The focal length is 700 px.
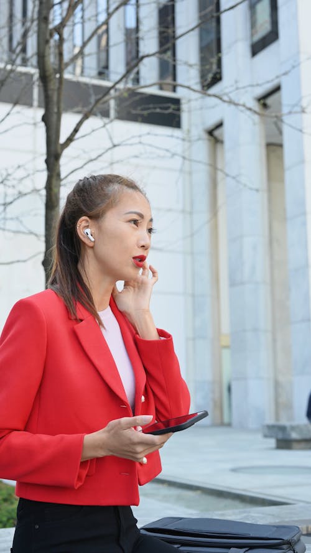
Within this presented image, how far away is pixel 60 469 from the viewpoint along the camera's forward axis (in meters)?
2.03

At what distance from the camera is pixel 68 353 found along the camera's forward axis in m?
2.18

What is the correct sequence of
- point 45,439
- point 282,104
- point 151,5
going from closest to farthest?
1. point 45,439
2. point 282,104
3. point 151,5

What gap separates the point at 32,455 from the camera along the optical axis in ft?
6.64

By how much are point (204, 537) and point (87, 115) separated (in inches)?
170

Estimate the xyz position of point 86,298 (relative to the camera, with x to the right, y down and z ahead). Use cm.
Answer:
(-24, 7, 240)

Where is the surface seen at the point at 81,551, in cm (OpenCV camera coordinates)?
(-22, 82, 210)

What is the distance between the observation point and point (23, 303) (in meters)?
2.18

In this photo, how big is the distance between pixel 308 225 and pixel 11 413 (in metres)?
16.8

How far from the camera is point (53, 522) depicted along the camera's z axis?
211 cm

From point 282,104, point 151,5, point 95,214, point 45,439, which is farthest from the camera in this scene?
point 151,5

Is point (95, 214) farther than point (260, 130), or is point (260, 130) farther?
point (260, 130)

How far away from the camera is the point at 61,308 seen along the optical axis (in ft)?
7.48

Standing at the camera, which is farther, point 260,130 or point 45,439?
point 260,130

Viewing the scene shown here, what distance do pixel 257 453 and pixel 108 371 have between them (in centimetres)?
1085

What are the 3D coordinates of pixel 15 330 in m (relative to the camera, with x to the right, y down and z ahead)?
(-0.43, 0.17, 2.13)

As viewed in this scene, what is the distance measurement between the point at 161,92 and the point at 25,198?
5885 millimetres

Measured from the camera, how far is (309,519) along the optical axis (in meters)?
5.15

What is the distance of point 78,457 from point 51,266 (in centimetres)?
111

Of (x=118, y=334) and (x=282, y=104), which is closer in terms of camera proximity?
(x=118, y=334)

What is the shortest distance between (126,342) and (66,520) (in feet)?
2.07

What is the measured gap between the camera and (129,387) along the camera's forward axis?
236 cm

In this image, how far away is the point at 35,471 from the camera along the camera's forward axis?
2.04 meters
